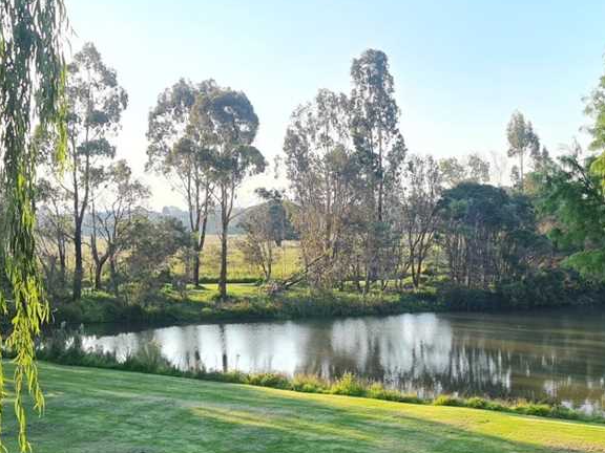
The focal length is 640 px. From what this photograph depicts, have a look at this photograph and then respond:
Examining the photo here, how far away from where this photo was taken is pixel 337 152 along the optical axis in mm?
41017

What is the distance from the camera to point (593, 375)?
1862 centimetres

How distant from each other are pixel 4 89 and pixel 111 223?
31.1m

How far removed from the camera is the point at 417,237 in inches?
1695

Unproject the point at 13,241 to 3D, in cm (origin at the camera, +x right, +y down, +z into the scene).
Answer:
(-172, 9, 366)

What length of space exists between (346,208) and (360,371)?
21765mm

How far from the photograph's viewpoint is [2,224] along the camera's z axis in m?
3.59

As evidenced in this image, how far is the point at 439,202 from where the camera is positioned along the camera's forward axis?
136 feet

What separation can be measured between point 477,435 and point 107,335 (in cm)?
1895

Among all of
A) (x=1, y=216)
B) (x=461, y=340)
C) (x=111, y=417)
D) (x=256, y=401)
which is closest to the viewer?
(x=1, y=216)

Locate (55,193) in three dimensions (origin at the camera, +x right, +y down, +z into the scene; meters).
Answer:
(-11.45, -1.53, 28.57)

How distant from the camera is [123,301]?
1128 inches

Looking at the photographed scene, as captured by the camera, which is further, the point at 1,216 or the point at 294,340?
the point at 294,340

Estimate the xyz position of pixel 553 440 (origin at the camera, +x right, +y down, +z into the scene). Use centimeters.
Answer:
(293, 253, 778)

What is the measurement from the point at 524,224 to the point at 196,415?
123 ft

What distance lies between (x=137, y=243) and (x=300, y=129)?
16.1 meters

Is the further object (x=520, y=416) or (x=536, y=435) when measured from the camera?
(x=520, y=416)

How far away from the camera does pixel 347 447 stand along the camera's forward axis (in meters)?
7.25

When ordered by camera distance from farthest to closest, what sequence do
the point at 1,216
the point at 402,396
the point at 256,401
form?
the point at 402,396
the point at 256,401
the point at 1,216

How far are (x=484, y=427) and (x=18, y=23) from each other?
24.0 ft

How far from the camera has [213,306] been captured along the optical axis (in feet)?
102

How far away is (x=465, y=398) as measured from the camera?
13745mm

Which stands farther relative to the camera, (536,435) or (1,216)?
(536,435)
